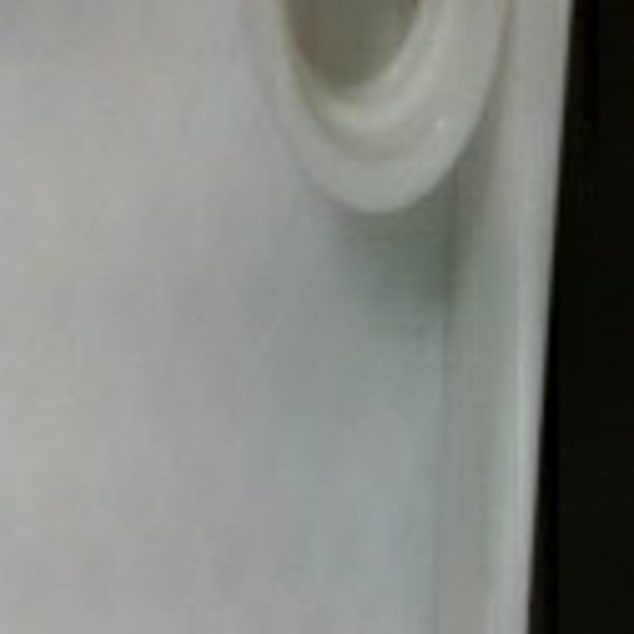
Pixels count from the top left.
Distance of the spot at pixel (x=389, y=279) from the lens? ~13.1 cm
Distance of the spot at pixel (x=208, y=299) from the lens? ~12.7 cm
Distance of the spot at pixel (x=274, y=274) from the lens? ~12.8 cm
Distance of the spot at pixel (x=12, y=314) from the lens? ~12.4 cm
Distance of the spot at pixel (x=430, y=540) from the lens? ~14.0 cm
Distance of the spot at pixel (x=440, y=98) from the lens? ~10.6 cm
